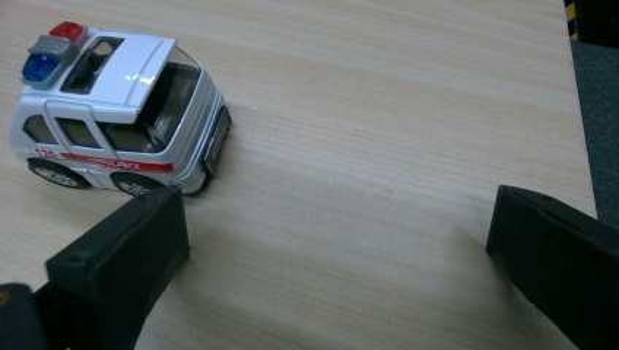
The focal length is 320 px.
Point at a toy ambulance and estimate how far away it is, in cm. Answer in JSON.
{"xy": [121, 120], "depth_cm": 7.6}
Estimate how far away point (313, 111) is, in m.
0.123
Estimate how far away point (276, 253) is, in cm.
9.7
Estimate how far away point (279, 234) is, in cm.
10.0
